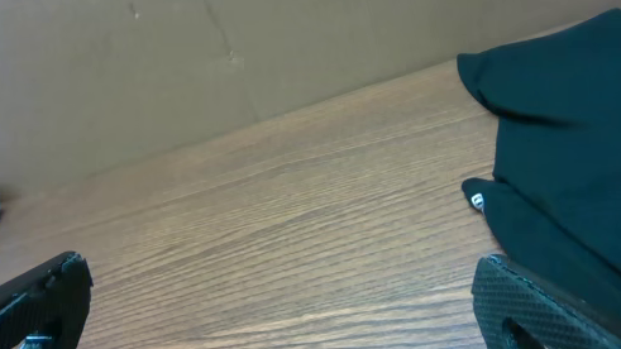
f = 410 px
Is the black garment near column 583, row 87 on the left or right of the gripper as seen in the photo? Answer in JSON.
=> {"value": "right"}
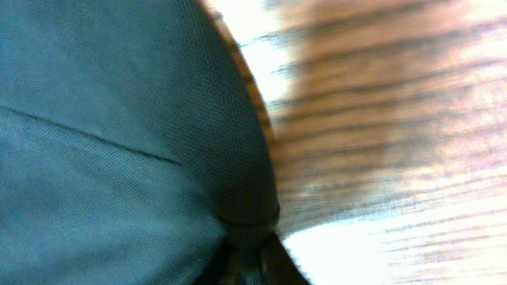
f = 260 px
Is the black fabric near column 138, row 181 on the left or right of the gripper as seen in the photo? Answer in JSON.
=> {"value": "left"}
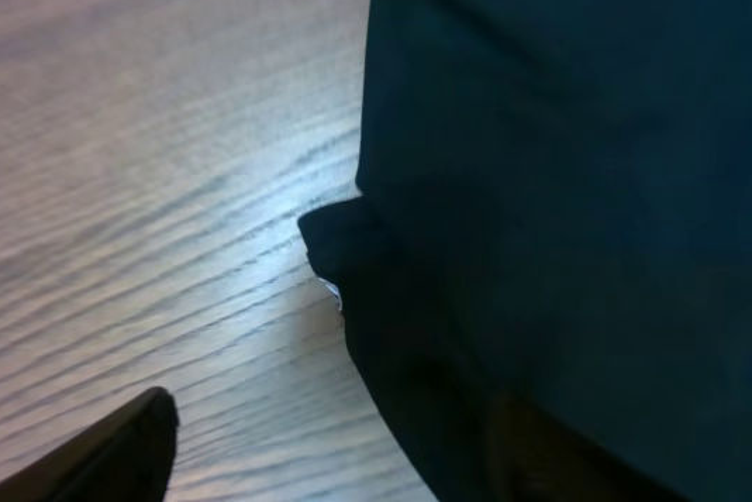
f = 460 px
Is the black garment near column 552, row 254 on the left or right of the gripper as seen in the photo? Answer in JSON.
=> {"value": "right"}
